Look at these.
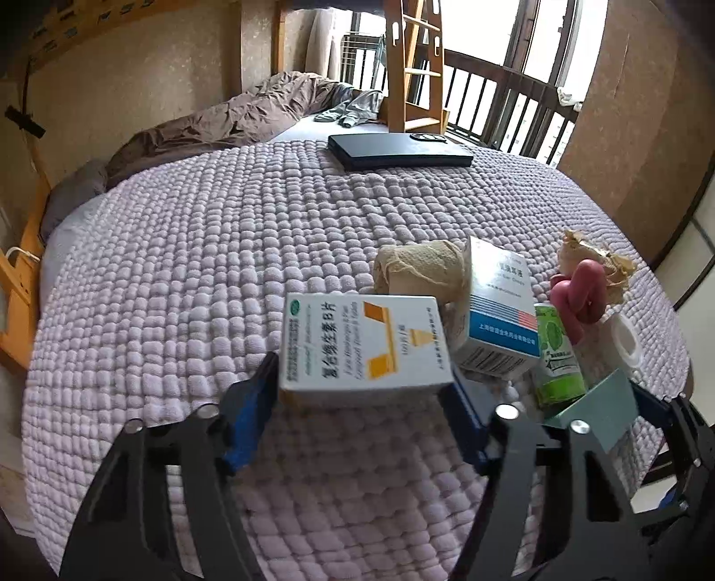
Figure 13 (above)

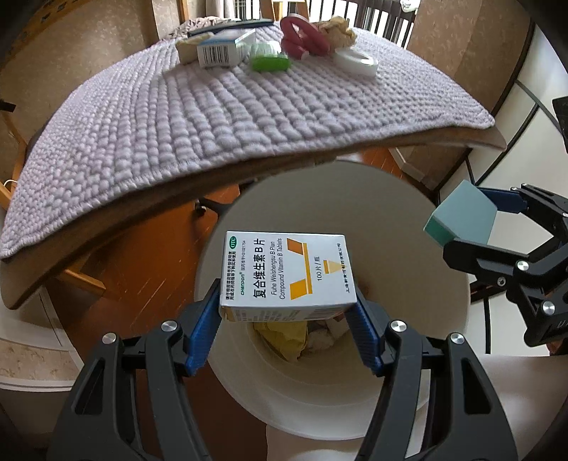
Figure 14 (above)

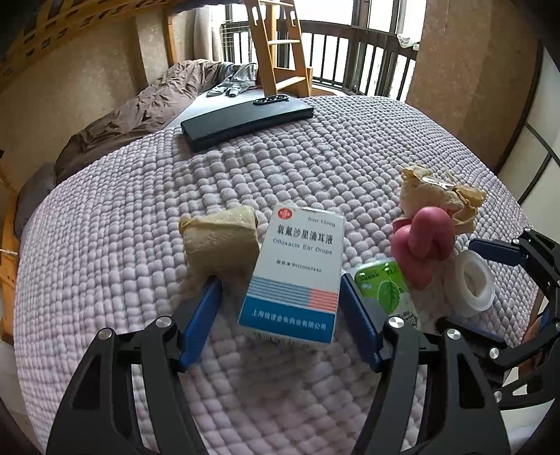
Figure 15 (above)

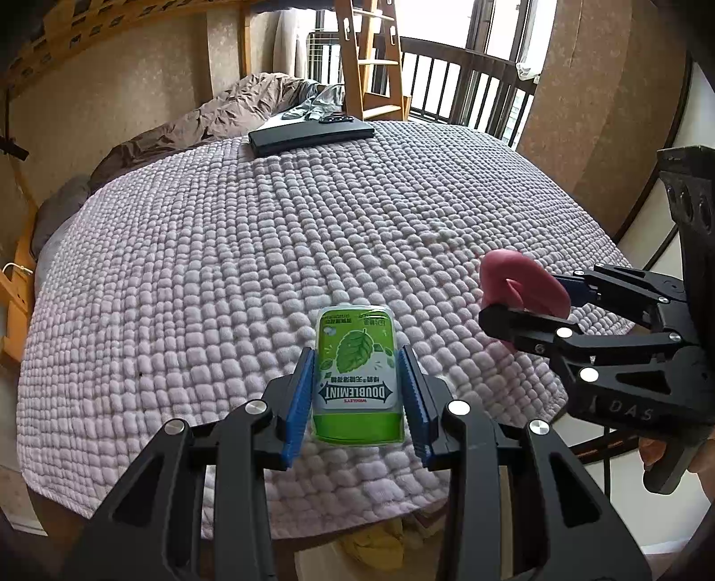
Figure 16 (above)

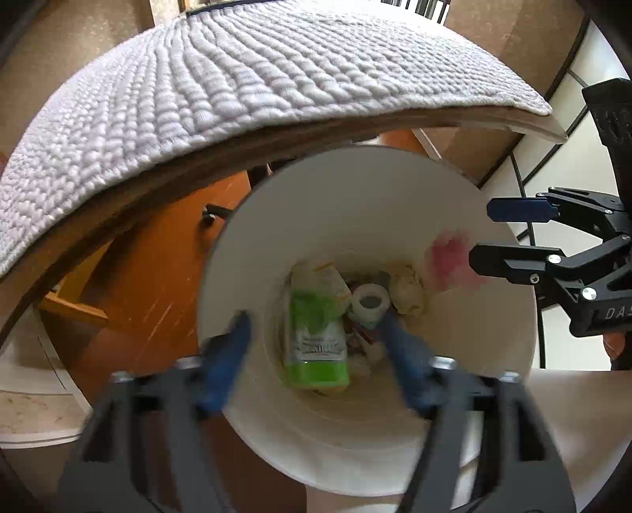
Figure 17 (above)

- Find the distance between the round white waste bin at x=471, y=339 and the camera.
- approximately 21.9 cm
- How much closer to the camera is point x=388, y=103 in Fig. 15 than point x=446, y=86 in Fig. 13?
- 127.5 cm
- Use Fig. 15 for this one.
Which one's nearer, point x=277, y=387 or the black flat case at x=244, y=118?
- point x=277, y=387
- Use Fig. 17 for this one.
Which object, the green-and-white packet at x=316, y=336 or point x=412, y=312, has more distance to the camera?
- point x=412, y=312
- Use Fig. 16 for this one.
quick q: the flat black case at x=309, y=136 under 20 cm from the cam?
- no
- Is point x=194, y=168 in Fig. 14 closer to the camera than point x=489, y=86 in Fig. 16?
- yes
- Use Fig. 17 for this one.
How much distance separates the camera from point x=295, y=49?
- approximately 10.7 cm
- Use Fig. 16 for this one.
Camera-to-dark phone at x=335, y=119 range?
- approximately 33.7 cm
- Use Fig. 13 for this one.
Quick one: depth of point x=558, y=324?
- approximately 13.0 cm
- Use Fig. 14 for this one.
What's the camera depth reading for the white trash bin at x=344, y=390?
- approximately 19.5 cm
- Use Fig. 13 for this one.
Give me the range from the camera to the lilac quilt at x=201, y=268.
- approximately 15.2 cm
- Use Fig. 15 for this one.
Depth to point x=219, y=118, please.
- approximately 22.0 cm
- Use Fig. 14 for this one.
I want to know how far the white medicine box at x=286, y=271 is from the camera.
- approximately 9.3 cm
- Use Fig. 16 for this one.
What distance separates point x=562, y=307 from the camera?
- approximately 11.6 cm
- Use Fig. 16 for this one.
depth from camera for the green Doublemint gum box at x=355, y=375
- approximately 10.5 cm
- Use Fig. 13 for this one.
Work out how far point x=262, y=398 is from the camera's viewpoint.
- approximately 8.6 cm
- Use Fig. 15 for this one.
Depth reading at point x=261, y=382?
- approximately 8.9 cm
